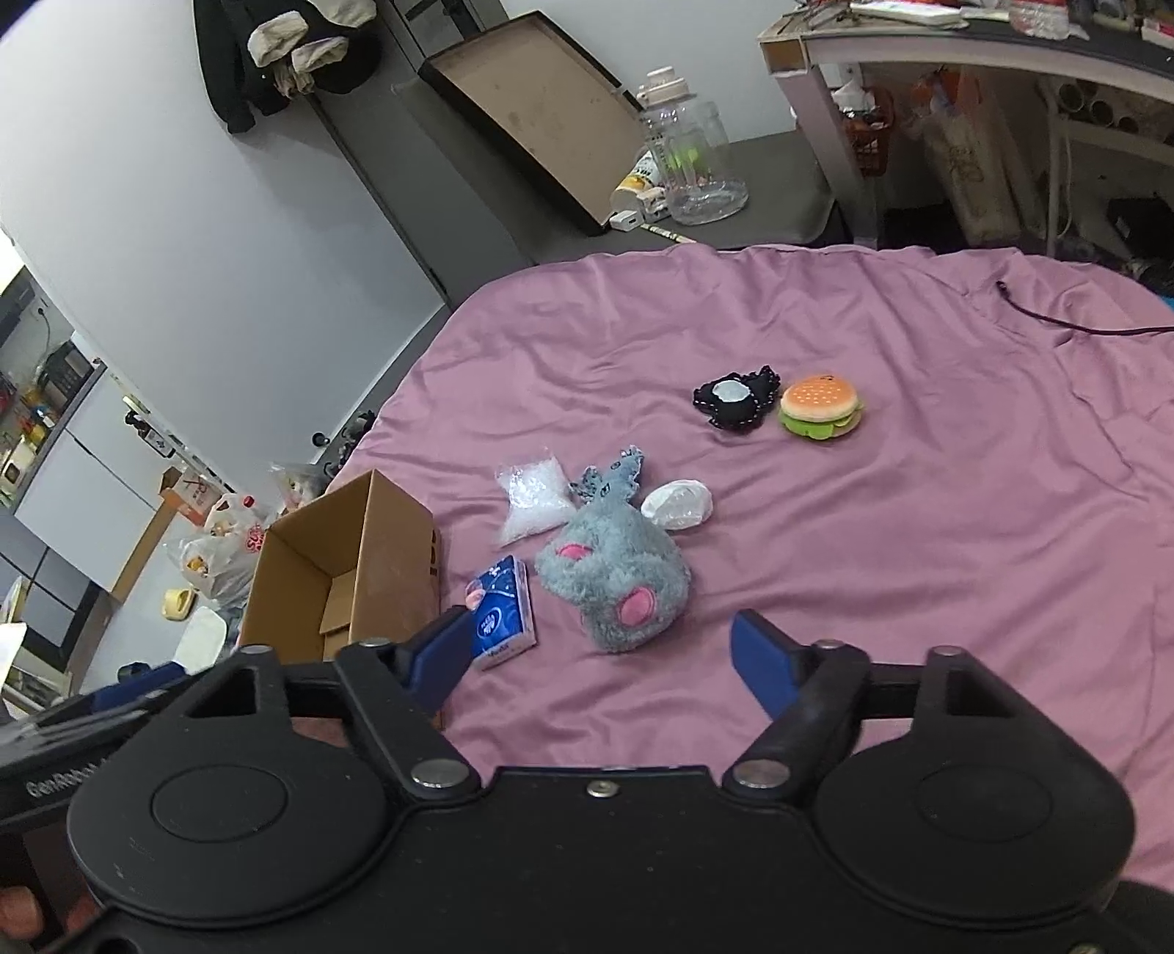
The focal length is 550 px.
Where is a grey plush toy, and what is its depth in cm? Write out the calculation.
Pixel: (613, 564)
Edges: (542, 583), (666, 534)
Apparent size = √((666 - 542)² + (583 - 534)²) = 133 px
Real size ≈ 7.7 cm
Distance from the camera = focal length · real size / apparent size = 550 · 7.7 / 133 = 31.8 cm
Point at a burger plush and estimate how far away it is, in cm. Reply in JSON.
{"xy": [821, 405], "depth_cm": 34.5}
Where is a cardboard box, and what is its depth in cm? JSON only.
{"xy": [340, 568], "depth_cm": 49.9}
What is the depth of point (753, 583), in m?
0.318
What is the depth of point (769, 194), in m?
0.671
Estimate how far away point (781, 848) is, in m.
0.044
